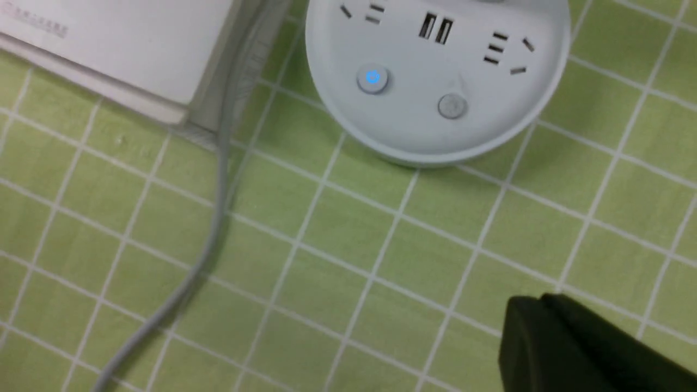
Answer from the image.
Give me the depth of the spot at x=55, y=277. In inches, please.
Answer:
Its depth is about 11.7 in.
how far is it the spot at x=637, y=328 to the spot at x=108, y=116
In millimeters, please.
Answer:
Close to 328 mm.
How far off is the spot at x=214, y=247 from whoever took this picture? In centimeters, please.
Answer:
Close to 29.2 cm.
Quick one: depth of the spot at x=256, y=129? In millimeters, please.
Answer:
Estimated at 290 mm.
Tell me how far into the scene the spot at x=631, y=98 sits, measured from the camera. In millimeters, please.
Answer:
The camera is 278 mm from the spot at x=631, y=98.
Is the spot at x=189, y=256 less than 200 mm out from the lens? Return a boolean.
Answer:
false
